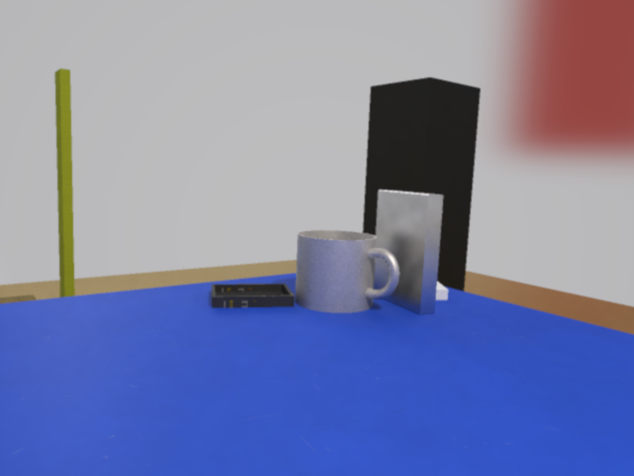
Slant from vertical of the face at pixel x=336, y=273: 0 deg
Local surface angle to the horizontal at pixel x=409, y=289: 90 deg
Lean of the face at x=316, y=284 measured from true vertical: 0 deg
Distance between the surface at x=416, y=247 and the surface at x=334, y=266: 3 in
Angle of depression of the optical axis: 7 deg
